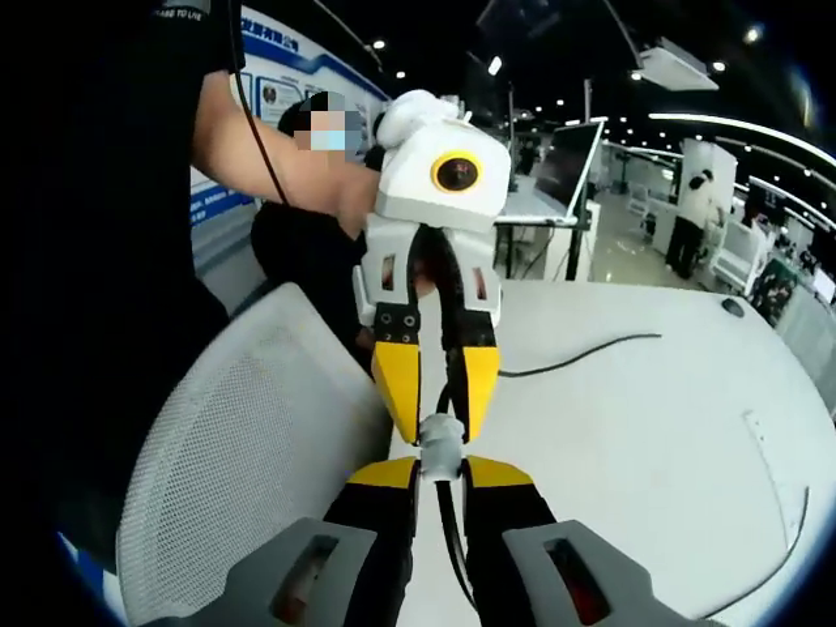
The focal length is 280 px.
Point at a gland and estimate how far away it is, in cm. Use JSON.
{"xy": [443, 443], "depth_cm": 11.1}
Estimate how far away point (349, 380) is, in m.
0.355
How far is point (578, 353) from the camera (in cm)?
39.4
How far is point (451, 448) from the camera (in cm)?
11.0
